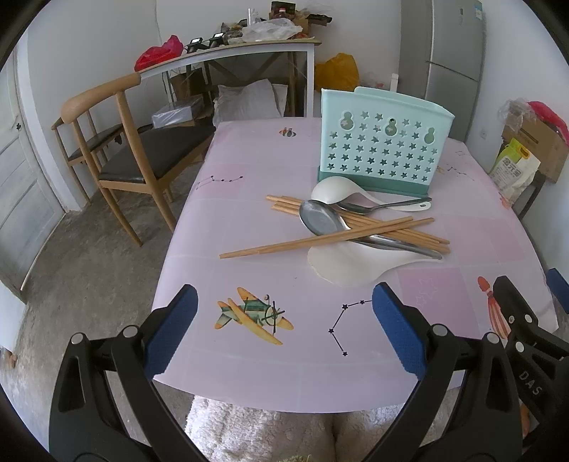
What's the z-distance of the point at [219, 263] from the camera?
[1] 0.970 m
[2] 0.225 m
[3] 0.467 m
2
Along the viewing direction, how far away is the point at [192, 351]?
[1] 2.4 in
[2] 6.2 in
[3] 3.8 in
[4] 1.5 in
2
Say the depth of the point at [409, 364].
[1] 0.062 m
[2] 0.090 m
1
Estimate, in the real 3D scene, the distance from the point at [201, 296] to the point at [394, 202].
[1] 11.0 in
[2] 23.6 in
1
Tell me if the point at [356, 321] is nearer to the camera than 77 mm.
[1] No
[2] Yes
1
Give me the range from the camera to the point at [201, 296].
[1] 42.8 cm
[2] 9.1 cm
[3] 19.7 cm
3
